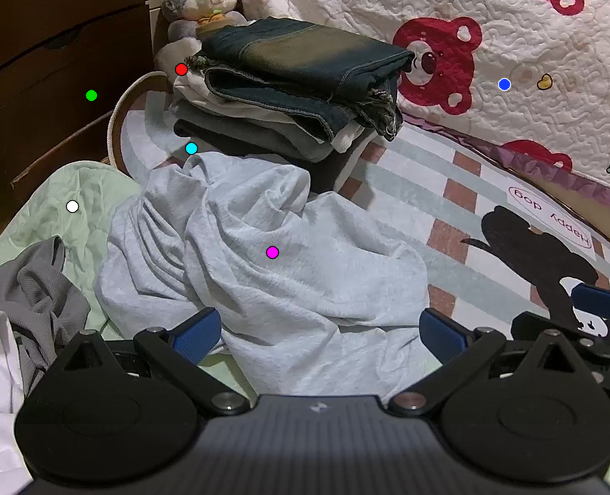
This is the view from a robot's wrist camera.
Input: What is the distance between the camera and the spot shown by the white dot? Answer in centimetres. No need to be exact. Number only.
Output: 38
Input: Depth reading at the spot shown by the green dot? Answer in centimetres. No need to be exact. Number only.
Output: 41
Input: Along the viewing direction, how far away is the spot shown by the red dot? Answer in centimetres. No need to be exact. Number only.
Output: 55
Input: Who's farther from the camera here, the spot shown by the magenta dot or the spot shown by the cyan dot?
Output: spot shown by the cyan dot
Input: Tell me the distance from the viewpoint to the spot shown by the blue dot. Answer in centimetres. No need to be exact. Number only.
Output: 51
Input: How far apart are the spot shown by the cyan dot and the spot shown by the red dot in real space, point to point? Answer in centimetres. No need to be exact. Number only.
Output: 21
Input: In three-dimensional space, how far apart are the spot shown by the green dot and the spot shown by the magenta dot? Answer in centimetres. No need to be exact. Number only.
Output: 47
